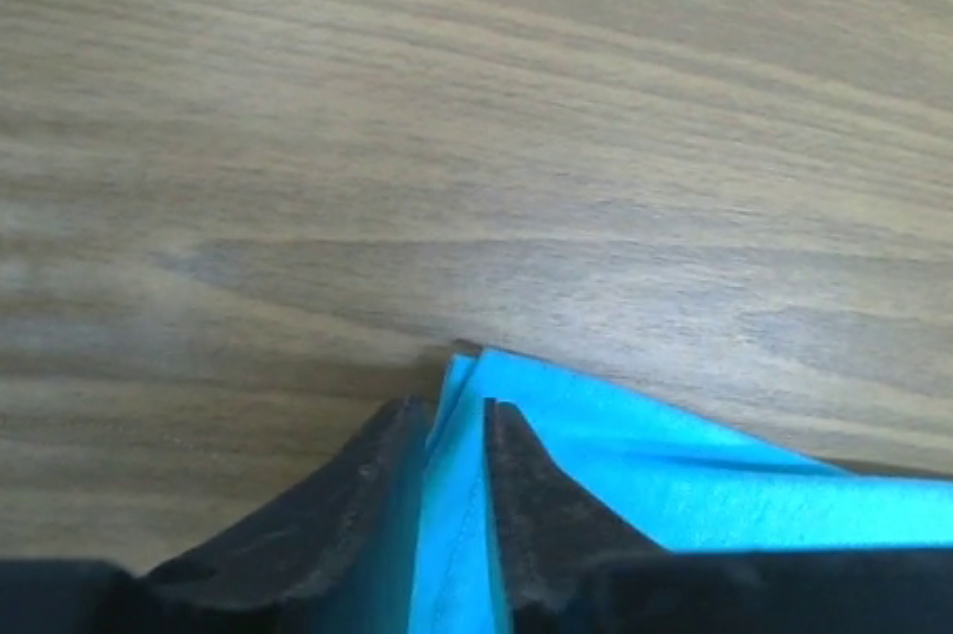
Question: Horizontally speaking, is the cloth located at (694, 482) right of the tool tip?
Answer: yes

